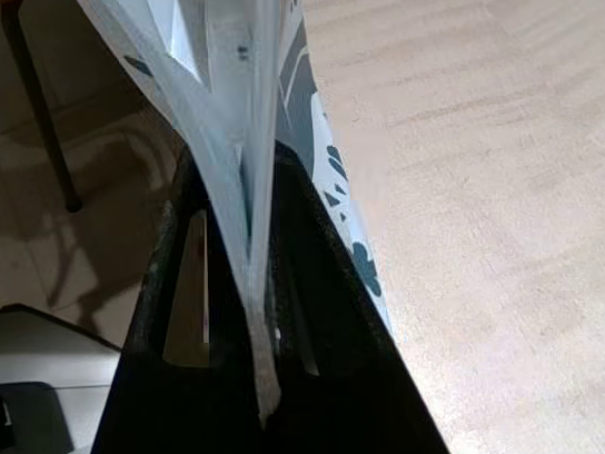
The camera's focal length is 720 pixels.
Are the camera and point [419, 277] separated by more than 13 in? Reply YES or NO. NO.
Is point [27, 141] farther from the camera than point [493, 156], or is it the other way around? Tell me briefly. point [27, 141]
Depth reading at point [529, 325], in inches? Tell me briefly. Roughly 10.0 in from the viewpoint.
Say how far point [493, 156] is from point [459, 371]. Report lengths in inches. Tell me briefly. Best guess: 3.2 in.
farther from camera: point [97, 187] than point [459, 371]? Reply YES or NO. YES.
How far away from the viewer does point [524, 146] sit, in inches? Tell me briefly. Looks like 11.0 in.
